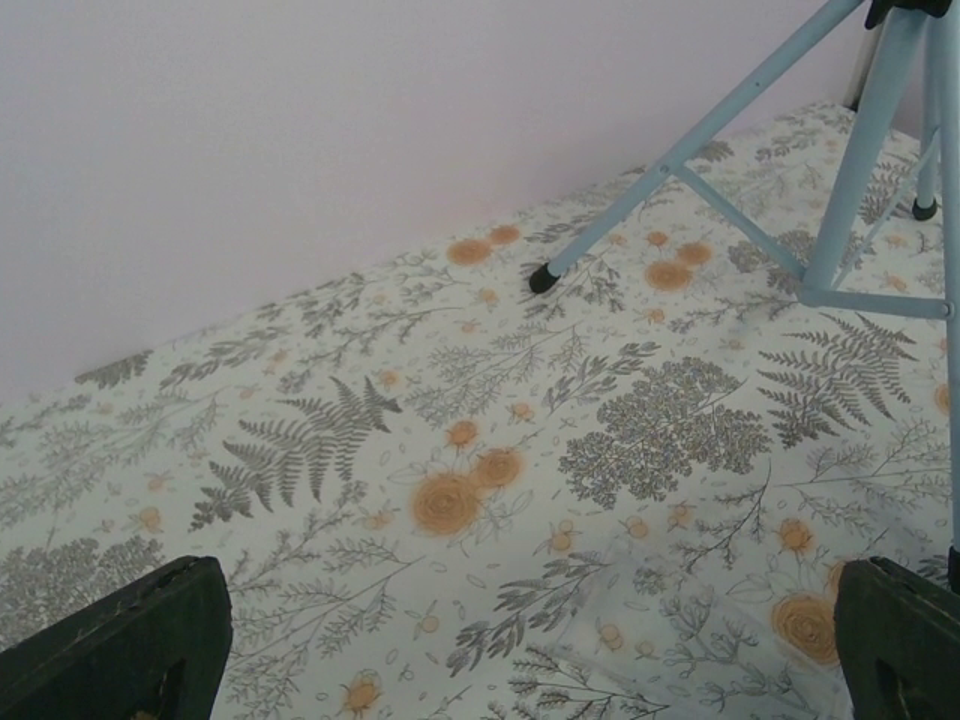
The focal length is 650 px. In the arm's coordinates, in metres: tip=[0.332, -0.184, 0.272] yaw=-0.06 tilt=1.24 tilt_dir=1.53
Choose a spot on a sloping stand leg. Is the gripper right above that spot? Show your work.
Sloping stand leg: at (954, 161)
Going straight down, the gripper lands: below the image
Error right in the image ≈ 0.205 m
Error up in the image ≈ 0.253 m
Image right, in the arm's axes = (cos(yaw), sin(yaw)) = (cos(-0.06), sin(-0.06)) = (0.998, -0.060)
Image up, in the arm's axes = (-sin(yaw), cos(yaw)) = (0.060, 0.998)
Move = error right × image right + error up × image up = 0.205 × (0.998, -0.060) + 0.253 × (0.060, 0.998) = (0.220, 0.240) m
Goal = tip + move = (0.332, -0.184) + (0.220, 0.240) = (0.552, 0.056) m
Distance to move = √(0.220² + 0.240²) = 0.326 m
Lined up (within 0.02 m)? 0.326 ≥ 0.02, so no
